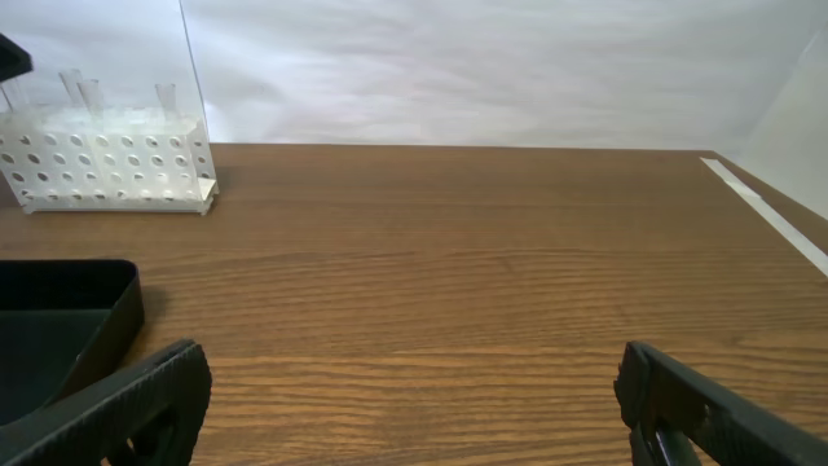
### Would the test x < width / 2 evaluate to true for the black tray seen at (70, 299)?
yes

### If the white perforated plastic rack seen at (93, 157) were slid straight up to the top edge of the photo, would it still be in the left half?
yes

